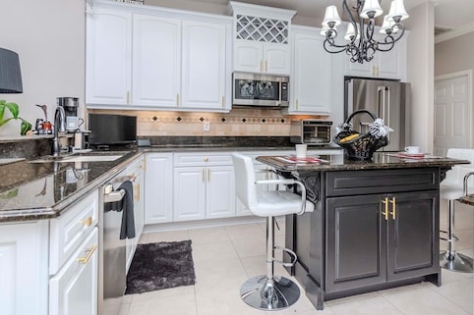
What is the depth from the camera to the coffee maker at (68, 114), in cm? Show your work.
Edge pixels: (66, 96), (73, 131)
Physical size across the view ≈ 29.7 cm
Size in pixels = √((73 - 66)² + (131 - 96)²) = 36 px
Focal length ≈ 280 px
Depth = focal length × physical size / size in pixels = 280 × 29.7 / 36 = 231.0 cm
